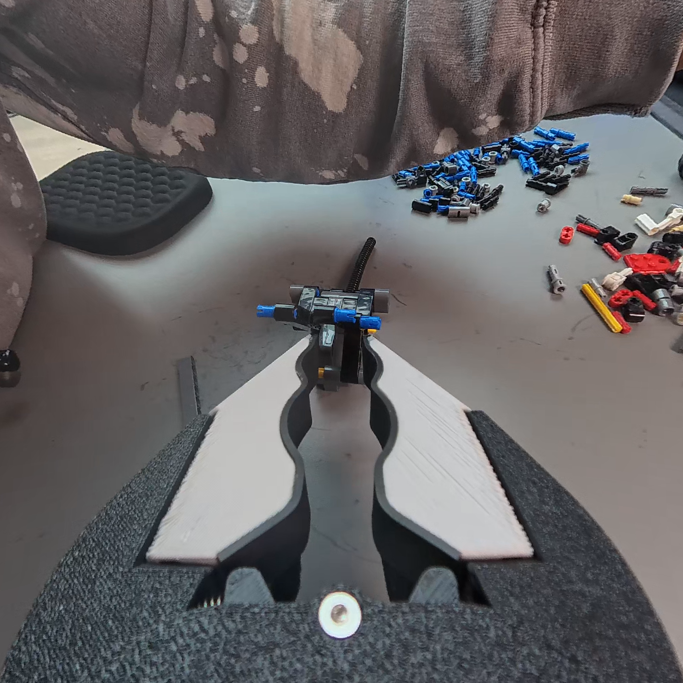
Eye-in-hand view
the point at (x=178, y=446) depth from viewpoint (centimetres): 8.3
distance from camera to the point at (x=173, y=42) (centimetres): 22.2
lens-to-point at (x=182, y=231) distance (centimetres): 33.6
